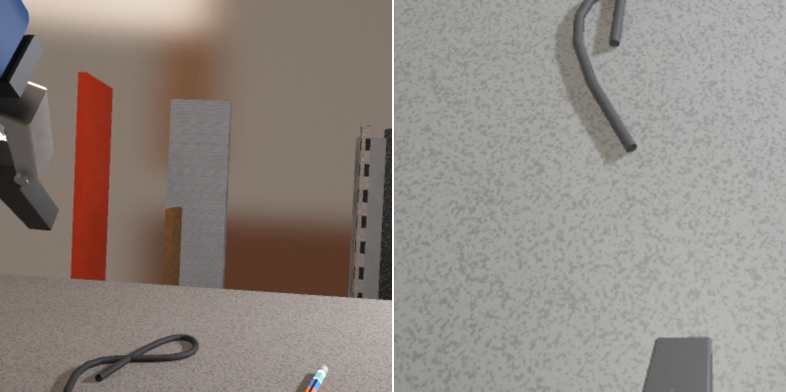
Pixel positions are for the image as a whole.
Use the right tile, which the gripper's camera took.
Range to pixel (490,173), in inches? Roughly 13.0 in from the viewpoint.
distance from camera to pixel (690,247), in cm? Pixel (690,247) sits about 28.4 cm away.
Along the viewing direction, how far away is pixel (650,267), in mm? It's 283 mm away.
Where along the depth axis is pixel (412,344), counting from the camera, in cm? Looks like 29.1 cm.
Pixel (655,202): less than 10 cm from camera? no
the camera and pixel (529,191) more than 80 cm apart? no
